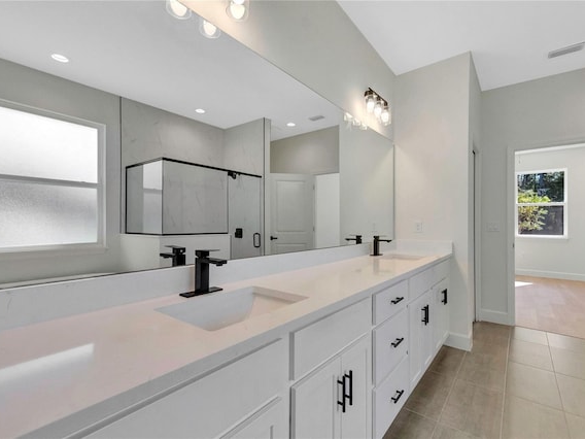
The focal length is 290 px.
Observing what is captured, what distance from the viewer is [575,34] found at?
2.36 metres

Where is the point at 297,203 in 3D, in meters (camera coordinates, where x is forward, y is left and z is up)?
(1.76, -0.03, 0.10)

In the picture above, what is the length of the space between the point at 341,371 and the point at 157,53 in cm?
136

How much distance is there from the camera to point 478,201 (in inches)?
130

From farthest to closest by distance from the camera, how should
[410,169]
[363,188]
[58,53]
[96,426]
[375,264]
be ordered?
1. [410,169]
2. [363,188]
3. [375,264]
4. [58,53]
5. [96,426]

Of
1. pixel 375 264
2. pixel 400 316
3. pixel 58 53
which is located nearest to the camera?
pixel 58 53

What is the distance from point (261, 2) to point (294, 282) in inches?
55.4

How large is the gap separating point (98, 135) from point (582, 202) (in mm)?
7324

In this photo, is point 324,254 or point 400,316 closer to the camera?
point 400,316

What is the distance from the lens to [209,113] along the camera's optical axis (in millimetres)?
1243

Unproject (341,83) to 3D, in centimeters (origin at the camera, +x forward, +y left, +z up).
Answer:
(215, -37, 102)

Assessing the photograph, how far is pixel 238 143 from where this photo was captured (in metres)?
1.36

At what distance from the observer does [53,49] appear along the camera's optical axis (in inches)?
31.9

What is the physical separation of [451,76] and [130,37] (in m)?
2.79

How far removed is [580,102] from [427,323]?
2949 millimetres

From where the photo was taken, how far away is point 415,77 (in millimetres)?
2915

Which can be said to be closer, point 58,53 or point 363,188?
point 58,53

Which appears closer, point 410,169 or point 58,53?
point 58,53

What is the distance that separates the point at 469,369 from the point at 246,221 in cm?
216

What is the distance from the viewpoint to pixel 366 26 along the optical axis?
232 cm

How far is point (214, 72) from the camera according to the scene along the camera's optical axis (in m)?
1.27

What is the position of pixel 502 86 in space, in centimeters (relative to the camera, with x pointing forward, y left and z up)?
(328, -247, 157)

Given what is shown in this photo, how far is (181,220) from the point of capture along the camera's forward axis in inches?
45.3
